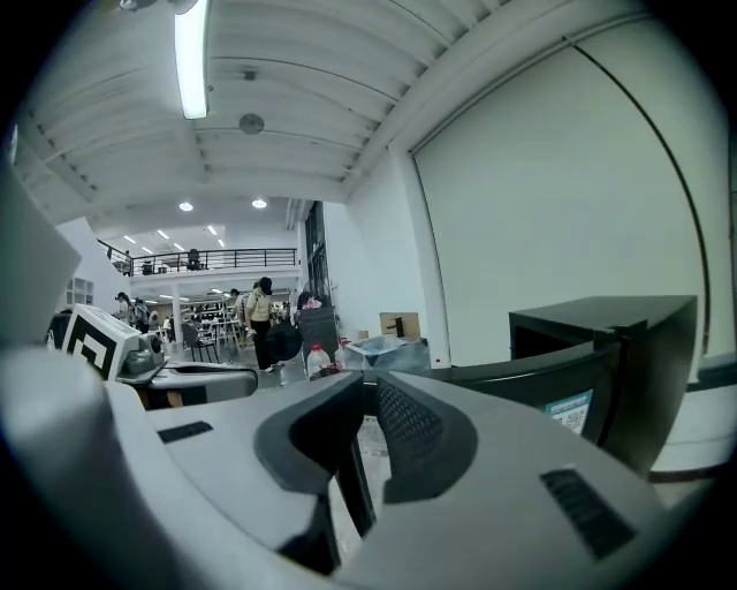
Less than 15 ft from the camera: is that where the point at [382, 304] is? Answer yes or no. Yes
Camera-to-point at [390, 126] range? 4.4 ft
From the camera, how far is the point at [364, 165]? 6.0 ft
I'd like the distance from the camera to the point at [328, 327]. 7.8 ft
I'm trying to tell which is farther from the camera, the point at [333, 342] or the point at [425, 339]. The point at [333, 342]
